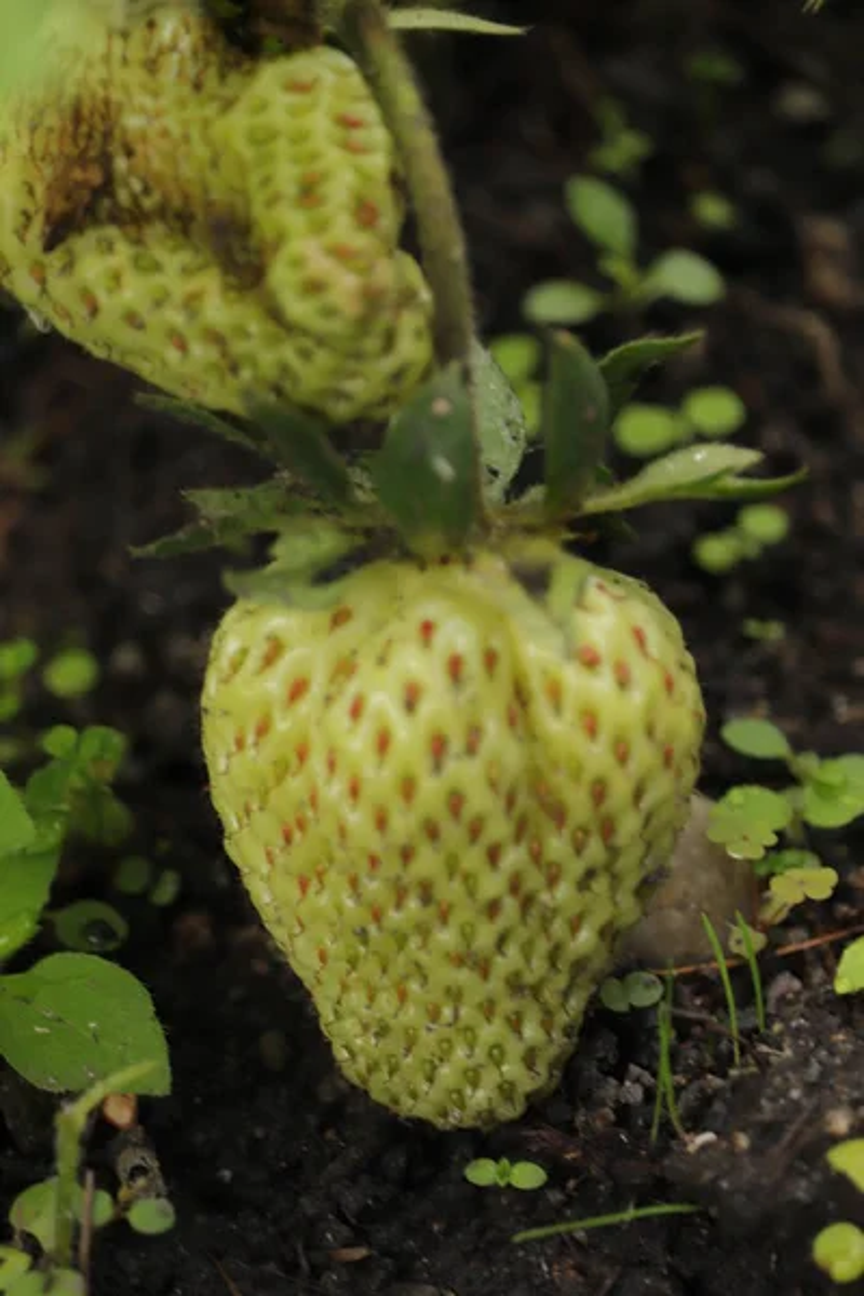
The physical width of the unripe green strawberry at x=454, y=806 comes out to 0.03 m.
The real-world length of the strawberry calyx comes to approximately 0.04 m.
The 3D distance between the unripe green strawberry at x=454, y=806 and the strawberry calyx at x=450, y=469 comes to 0.02 m.
